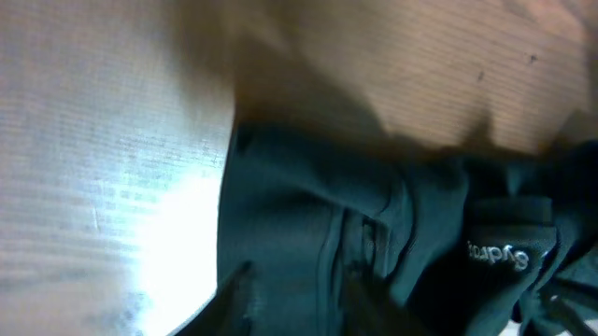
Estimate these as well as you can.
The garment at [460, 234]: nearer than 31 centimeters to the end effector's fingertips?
yep
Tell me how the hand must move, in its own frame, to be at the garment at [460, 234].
10.7 centimeters right; 5.7 centimeters down; 9.2 centimeters forward
